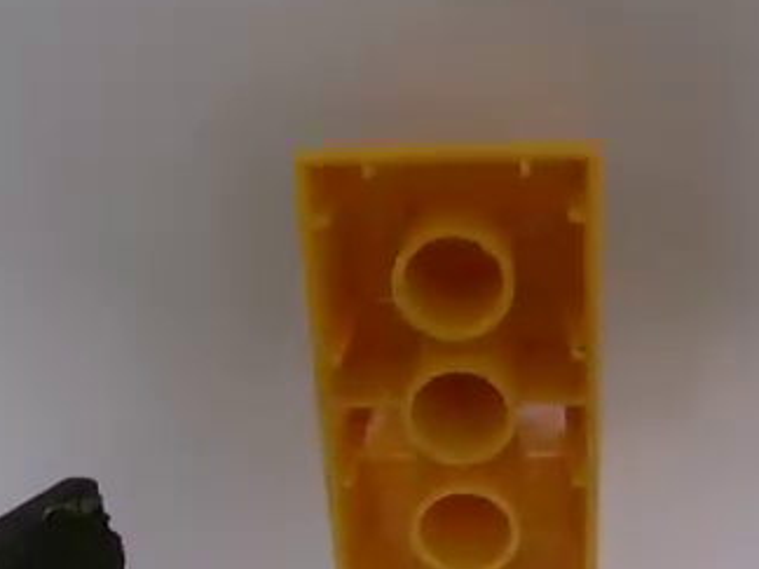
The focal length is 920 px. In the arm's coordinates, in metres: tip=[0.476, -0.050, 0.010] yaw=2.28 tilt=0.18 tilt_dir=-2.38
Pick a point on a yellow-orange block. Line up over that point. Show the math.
Yellow-orange block: at (450, 254)
Spot straight below the gripper: (498, 484)
Error right in the image: about -0.005 m
Error up in the image: about 0.027 m
Image right, in the arm's axes = (cos(yaw), sin(yaw)) = (cos(2.28), sin(2.28)) = (-0.651, 0.759)
Image up, in the arm's axes = (-sin(yaw), cos(yaw)) = (-0.759, -0.651)
Move = error right * image right + error up * image up = -0.005 * (-0.651, 0.759) + 0.027 * (-0.759, -0.651) = (-0.017, -0.021) m
Goal = tip + move = (0.476, -0.050) + (-0.017, -0.021) = (0.459, -0.071) m
Length of the move = sqrt((-0.017)^2 + (-0.021)^2) = 0.027 m
Already lined up (within 0.02 m)? 0.027 >= 0.02, so no
